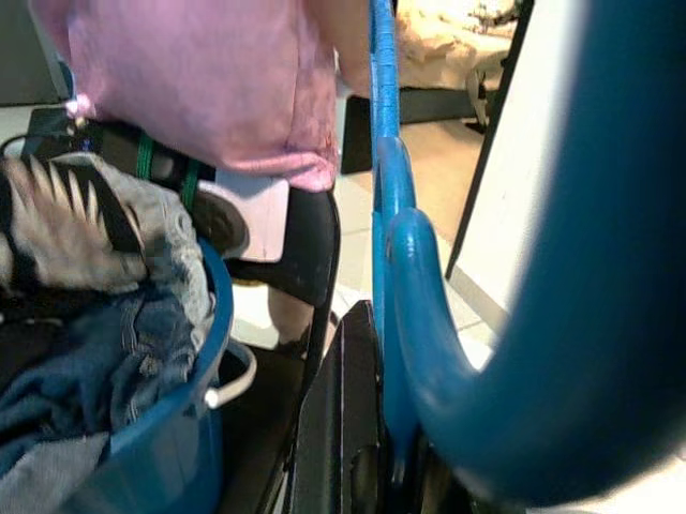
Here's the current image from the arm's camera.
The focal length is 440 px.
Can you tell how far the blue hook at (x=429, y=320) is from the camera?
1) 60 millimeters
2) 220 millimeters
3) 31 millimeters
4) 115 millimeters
1
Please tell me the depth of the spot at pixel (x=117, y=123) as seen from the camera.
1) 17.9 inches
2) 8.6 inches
1
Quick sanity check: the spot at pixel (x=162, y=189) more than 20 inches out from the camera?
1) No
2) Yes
1
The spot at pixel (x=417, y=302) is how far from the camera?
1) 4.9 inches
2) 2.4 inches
2
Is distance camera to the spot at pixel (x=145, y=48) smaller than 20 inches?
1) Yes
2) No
1
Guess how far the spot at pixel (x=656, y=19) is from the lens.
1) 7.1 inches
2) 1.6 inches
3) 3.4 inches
2
